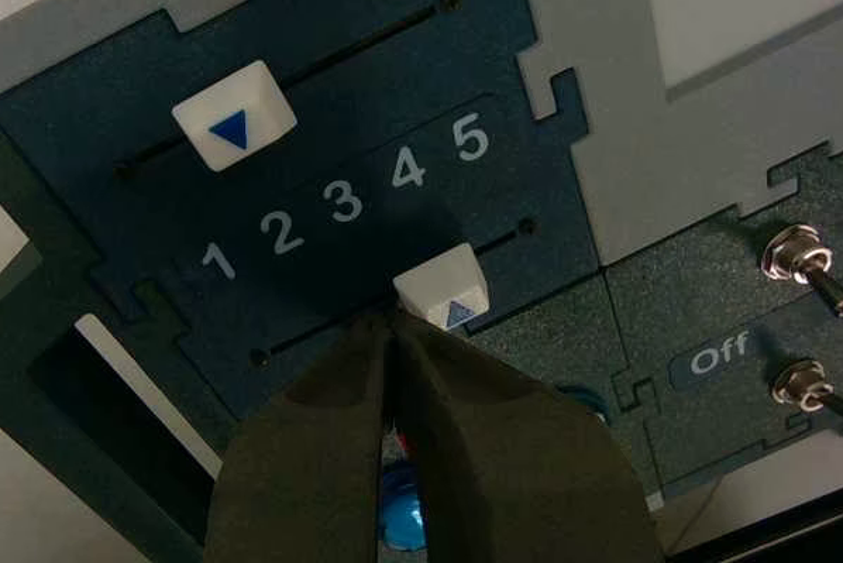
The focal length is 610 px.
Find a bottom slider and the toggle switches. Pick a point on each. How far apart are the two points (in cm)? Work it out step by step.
Bottom slider: pixel (440, 289), depth ≈ 13.4 cm
Toggle switches: pixel (801, 258), depth ≈ 15.5 cm
Difference across the image ≈ 9.6 cm
Depth difference = 15.5 − 13.4 = 2.1 cm
Straight-line distance = √(difference across the image² + depth difference²) = √(9.6² + 2.1²) = 9.8 cm
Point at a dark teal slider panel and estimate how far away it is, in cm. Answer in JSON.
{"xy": [105, 98], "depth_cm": 11.1}
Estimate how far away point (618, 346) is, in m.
0.165
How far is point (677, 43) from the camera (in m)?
0.128
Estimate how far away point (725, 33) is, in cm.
13.0
